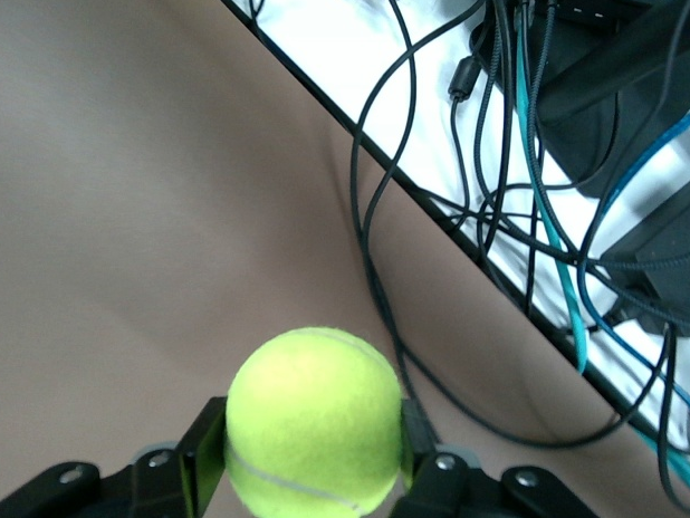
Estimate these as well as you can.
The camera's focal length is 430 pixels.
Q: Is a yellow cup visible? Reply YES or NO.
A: NO.
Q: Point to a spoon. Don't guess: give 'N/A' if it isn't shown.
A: N/A
